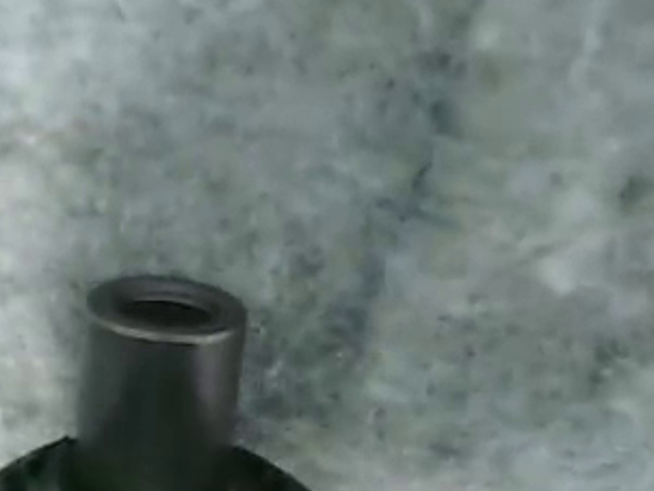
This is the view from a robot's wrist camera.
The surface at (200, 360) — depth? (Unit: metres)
0.103
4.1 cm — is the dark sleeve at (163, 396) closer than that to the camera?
no
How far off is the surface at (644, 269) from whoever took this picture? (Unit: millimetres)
120
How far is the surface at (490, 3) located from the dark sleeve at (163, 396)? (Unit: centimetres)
5.5
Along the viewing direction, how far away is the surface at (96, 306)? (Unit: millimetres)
105
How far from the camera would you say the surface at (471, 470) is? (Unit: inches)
5.0
